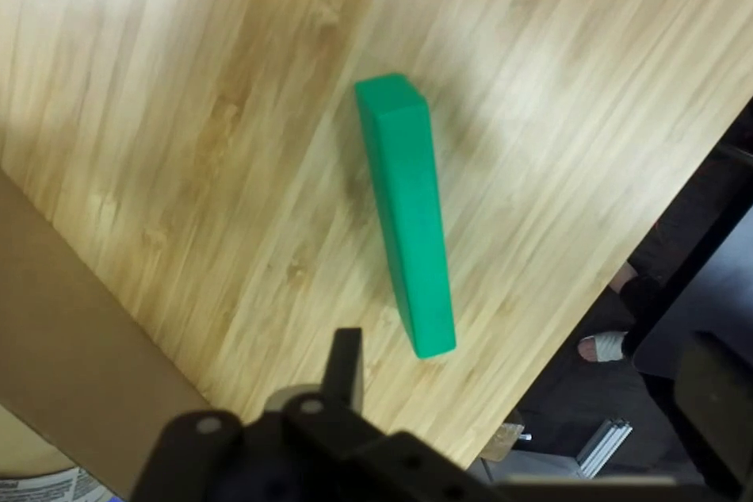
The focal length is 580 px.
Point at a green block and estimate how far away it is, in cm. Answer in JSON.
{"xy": [389, 100], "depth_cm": 15.2}
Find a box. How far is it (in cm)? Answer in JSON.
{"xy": [37, 342], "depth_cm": 15.0}
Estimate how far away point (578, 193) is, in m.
0.212
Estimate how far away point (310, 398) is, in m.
0.117
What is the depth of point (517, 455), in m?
1.689
